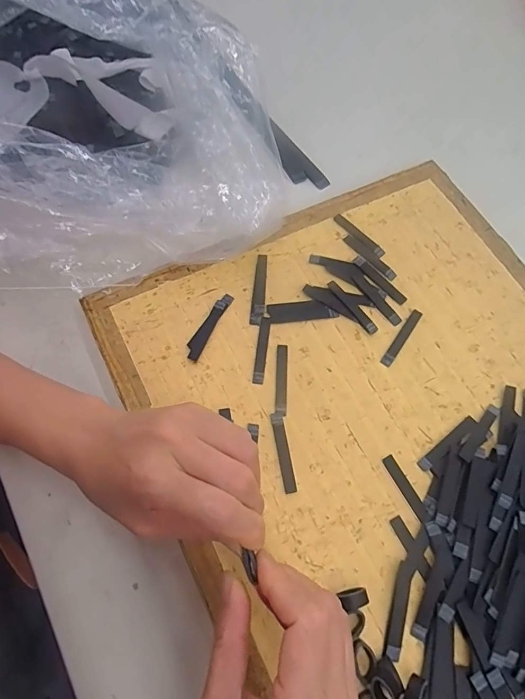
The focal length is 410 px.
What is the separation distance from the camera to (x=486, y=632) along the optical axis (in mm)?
270

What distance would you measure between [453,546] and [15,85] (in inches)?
23.52

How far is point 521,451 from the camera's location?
1.021ft

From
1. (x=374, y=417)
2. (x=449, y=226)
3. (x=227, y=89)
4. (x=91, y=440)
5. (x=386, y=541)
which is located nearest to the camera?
(x=91, y=440)

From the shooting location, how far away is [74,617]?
284 mm

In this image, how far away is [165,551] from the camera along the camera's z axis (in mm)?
296

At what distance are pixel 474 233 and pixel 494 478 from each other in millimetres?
239

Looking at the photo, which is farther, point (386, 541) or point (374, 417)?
point (374, 417)

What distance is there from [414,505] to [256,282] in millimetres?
225

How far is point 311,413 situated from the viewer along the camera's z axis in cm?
32.8

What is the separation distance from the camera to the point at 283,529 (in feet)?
0.971

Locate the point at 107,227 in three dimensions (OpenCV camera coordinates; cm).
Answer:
(-13.4, -10.5, 35.0)

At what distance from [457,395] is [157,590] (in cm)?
27.6

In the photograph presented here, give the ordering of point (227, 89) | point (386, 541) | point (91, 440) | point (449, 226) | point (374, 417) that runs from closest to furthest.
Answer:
point (91, 440)
point (386, 541)
point (374, 417)
point (227, 89)
point (449, 226)

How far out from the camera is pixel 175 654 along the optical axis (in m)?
0.276

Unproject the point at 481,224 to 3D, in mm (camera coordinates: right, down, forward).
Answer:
(222, -127, 413)

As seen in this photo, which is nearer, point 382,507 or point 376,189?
point 382,507

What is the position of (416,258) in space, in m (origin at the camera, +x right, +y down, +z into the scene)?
(0.147, -0.086, 0.387)

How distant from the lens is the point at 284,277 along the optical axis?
0.373 metres

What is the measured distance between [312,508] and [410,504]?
7.5cm

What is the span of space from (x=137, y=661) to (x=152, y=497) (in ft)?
0.497

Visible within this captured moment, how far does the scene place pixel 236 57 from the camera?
1.216ft

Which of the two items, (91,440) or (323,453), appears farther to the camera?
(323,453)
